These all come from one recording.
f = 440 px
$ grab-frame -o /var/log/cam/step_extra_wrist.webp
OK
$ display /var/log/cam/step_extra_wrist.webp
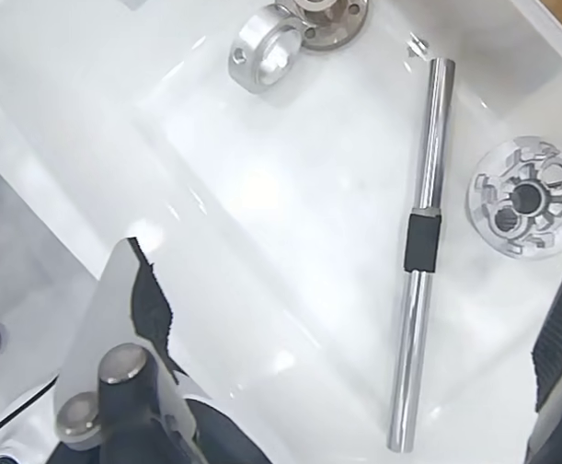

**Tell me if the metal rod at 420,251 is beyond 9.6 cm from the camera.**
yes

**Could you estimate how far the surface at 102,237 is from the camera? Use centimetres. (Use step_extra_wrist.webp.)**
21 cm from the camera.

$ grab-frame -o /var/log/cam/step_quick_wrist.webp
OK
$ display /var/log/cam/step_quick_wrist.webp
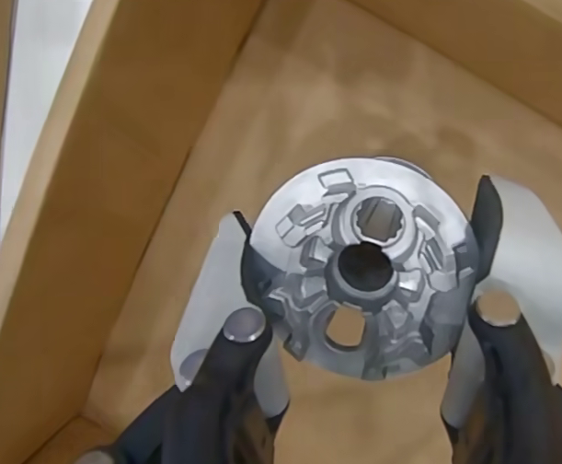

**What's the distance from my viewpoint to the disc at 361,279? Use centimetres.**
The depth is 11 cm.

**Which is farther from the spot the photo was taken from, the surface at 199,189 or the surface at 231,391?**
The surface at 199,189, by depth.

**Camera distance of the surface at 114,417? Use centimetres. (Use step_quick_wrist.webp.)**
22 cm or so.

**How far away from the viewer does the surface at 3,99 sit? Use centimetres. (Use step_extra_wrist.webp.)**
Somewhere near 20 cm.

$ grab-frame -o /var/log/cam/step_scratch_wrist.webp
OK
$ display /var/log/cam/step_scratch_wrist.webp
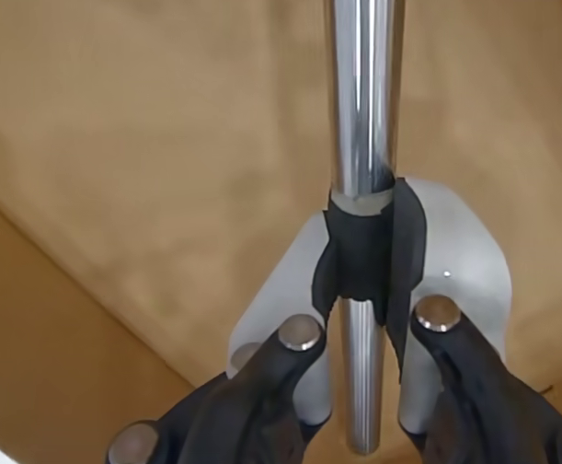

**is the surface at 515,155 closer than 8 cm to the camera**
no

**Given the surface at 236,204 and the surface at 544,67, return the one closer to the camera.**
The surface at 544,67, it seems.

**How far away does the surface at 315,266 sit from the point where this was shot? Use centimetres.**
The depth is 10 cm.

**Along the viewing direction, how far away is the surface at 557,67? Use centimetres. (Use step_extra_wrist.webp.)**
About 16 cm from the camera.

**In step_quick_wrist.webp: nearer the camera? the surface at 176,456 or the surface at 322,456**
Should be the surface at 176,456.

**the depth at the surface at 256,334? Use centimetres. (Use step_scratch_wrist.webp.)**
It's 9 cm away.

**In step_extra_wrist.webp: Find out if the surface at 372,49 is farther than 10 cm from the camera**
yes

